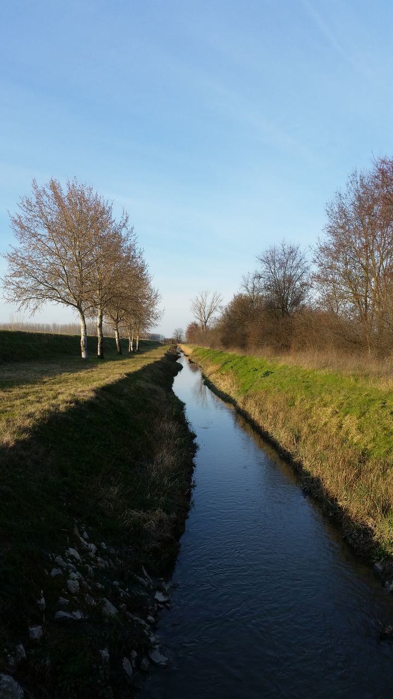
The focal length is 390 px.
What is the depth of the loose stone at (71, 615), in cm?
456.6
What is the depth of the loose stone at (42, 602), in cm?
448.8
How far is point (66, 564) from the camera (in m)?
5.367
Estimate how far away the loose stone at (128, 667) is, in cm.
474.2
